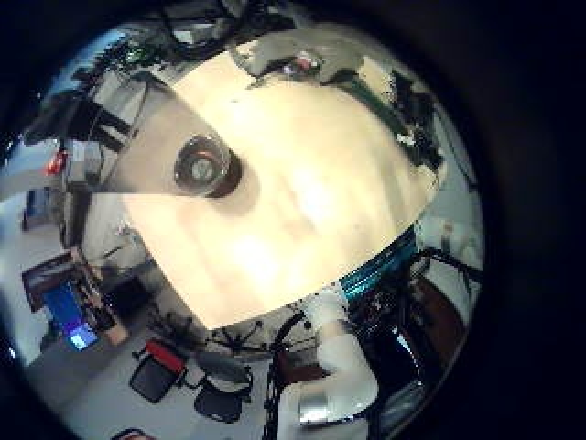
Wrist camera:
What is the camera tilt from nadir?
10°.
